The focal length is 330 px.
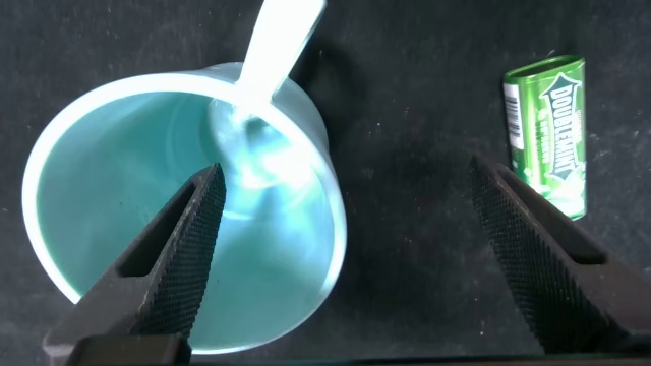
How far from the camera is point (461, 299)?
21.2 centimetres

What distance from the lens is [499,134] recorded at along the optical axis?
0.560ft

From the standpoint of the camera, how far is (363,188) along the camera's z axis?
0.181m

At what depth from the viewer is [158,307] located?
75 mm

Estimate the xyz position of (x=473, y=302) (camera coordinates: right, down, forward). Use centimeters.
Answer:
(10.1, 7.9, 21.3)

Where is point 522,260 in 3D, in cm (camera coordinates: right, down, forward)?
(5.6, 2.2, 8.9)

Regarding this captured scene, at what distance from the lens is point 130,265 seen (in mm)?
80

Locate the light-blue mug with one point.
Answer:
(112, 183)

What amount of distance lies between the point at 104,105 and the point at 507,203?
107 millimetres

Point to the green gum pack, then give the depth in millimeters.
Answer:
[547, 132], 152 millimeters

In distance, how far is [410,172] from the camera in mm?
178

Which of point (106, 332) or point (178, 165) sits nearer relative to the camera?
point (106, 332)

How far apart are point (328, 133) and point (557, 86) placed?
4.13 inches

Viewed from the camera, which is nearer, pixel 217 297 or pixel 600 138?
pixel 217 297

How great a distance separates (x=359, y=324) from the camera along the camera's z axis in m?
0.218

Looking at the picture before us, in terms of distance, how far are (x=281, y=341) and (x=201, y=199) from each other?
15.8 centimetres

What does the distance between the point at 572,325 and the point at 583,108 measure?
0.122 meters

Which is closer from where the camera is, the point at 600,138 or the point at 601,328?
the point at 601,328

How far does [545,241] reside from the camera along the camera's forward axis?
8.0cm
